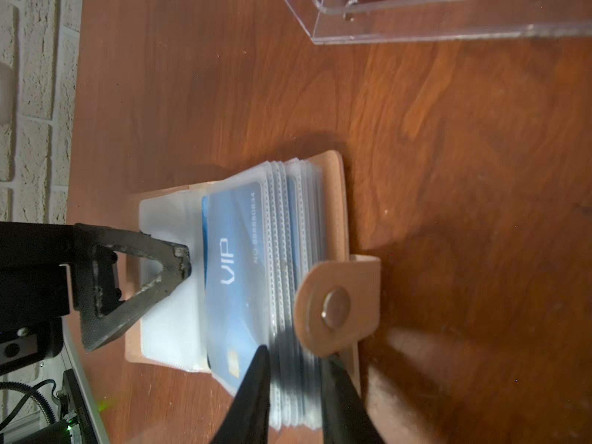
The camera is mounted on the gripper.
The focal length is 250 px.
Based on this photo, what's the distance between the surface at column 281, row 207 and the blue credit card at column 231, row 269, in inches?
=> 1.5 inches
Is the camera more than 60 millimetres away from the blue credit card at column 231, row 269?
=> Yes
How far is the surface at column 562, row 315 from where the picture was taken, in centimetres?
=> 6.5 centimetres
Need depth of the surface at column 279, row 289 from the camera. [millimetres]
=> 90 millimetres
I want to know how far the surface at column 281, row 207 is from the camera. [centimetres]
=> 9.2 centimetres
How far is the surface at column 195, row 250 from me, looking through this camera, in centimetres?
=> 14.0 centimetres
